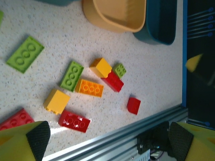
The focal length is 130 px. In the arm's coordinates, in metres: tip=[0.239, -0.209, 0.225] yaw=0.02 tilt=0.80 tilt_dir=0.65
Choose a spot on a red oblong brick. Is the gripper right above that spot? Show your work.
Red oblong brick: pixel (113, 82)
Going straight down, the gripper lands at: (41, 94)
Error right in the image ≈ 0.169 m
Error up in the image ≈ 0.019 m
Image right, in the arm's axes = (cos(yaw), sin(yaw)) = (cos(0.02), sin(0.02)) = (1.000, 0.020)
Image up, in the arm's axes = (-sin(yaw), cos(yaw)) = (-0.020, 1.000)
Move = error right × image right + error up × image up = 0.169 × (1.000, 0.020) + 0.019 × (-0.020, 1.000) = (0.169, 0.022) m
Target = tip + move = (0.239, -0.209) + (0.169, 0.022) = (0.408, -0.187) m
Length of the move = √(0.169² + 0.022²) = 0.170 m
Lined up (within 0.02 m)? 0.170 ≥ 0.02, so no
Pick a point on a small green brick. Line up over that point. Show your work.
Small green brick: pixel (119, 70)
Going straight down, the gripper lands at: (41, 94)
Error right in the image ≈ 0.190 m
Error up in the image ≈ 0.053 m
Image right, in the arm's axes = (cos(yaw), sin(yaw)) = (cos(0.02), sin(0.02)) = (1.000, 0.020)
Image up, in the arm's axes = (-sin(yaw), cos(yaw)) = (-0.020, 1.000)
Move = error right × image right + error up × image up = 0.190 × (1.000, 0.020) + 0.053 × (-0.020, 1.000) = (0.189, 0.057) m
Target = tip + move = (0.239, -0.209) + (0.189, 0.057) = (0.428, -0.152) m
Length of the move = √(0.189² + 0.057²) = 0.197 m
Already lined up (within 0.02 m)? 0.197 ≥ 0.02, so no
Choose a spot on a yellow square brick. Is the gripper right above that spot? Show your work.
Yellow square brick: pixel (101, 66)
Going straight down, the gripper lands at: (41, 94)
Error right in the image ≈ 0.123 m
Error up in the image ≈ 0.060 m
Image right, in the arm's axes = (cos(yaw), sin(yaw)) = (cos(0.02), sin(0.02)) = (1.000, 0.020)
Image up, in the arm's axes = (-sin(yaw), cos(yaw)) = (-0.020, 1.000)
Move = error right × image right + error up × image up = 0.123 × (1.000, 0.020) + 0.060 × (-0.020, 1.000) = (0.122, 0.062) m
Target = tip + move = (0.239, -0.209) + (0.122, 0.062) = (0.361, -0.147) m
Length of the move = √(0.122² + 0.062²) = 0.137 m
Lined up (within 0.02 m)? 0.137 ≥ 0.02, so no
